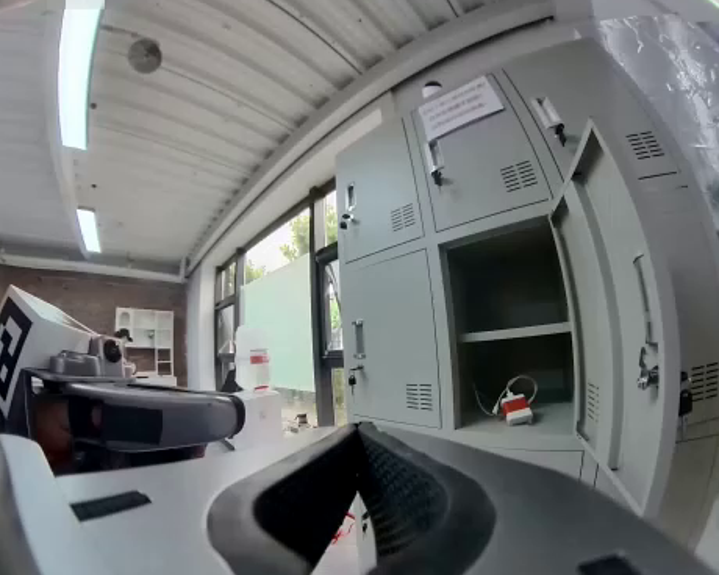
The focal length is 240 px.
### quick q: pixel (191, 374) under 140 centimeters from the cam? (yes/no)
no

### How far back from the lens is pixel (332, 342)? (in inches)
approx. 71.5 inches

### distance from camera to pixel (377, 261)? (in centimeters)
approx. 63.5 centimeters

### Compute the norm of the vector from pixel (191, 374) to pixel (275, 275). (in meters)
approx. 2.565 meters

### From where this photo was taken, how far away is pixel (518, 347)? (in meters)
approx. 0.704 meters

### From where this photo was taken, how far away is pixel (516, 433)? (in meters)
approx. 0.362 meters

